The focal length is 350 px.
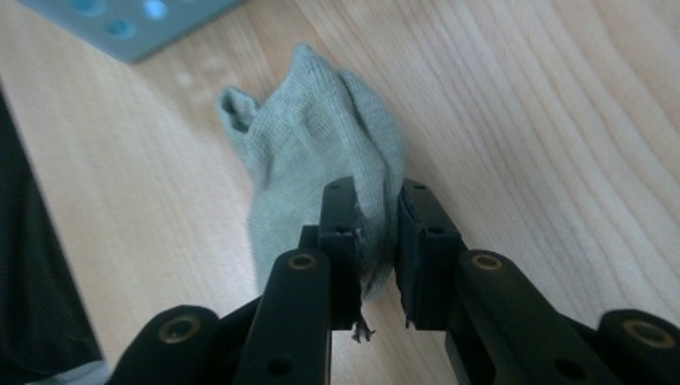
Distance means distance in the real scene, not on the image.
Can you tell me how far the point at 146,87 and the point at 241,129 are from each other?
0.059 meters

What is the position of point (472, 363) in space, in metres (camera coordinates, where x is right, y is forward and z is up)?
(0.025, 0.066, -0.033)

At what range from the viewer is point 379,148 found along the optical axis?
110 mm

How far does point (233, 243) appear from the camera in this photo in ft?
0.461

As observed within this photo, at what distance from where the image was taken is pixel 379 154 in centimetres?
10.7

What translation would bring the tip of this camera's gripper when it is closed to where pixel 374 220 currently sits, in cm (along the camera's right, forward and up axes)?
(0.1, -1.8, -0.1)

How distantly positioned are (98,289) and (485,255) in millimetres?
151

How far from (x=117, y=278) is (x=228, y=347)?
10.9 centimetres

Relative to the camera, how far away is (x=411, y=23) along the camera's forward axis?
5.65 inches

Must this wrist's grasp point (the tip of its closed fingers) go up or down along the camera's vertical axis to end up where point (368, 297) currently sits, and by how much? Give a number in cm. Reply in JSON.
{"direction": "down", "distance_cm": 2.5}

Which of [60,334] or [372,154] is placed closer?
[372,154]

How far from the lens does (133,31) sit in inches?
5.34

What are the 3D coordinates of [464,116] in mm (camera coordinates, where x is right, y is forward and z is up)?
(49, 137, 30)

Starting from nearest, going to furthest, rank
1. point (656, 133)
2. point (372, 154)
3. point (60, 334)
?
1. point (372, 154)
2. point (656, 133)
3. point (60, 334)

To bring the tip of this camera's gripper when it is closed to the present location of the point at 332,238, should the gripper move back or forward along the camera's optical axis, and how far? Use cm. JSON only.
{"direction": "back", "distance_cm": 3.5}

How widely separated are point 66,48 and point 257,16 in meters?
0.090

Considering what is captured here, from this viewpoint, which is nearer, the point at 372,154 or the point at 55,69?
the point at 372,154

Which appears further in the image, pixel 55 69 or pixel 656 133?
pixel 55 69

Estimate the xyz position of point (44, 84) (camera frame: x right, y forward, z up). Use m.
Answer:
(-0.134, 0.156, 0.049)

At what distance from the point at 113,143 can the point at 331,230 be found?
0.406ft

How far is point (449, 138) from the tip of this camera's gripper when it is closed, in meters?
0.051

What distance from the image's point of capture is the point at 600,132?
0.132m

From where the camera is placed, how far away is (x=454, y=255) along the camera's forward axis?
7.6 centimetres

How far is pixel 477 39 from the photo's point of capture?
0.460ft

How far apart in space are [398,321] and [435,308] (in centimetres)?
5.6

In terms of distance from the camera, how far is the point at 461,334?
7.3cm

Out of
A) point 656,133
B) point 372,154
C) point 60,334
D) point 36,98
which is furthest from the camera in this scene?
point 60,334
